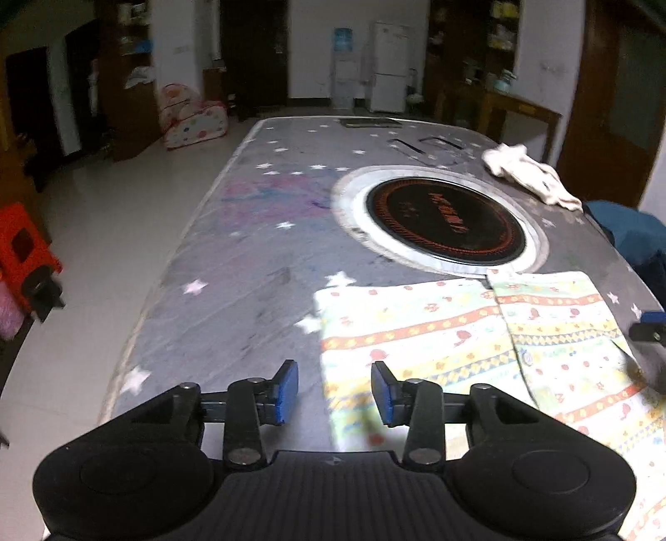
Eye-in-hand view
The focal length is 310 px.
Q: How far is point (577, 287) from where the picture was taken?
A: 28.3 centimetres
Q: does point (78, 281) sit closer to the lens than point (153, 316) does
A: no
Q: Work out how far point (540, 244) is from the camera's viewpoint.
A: 36.1 centimetres
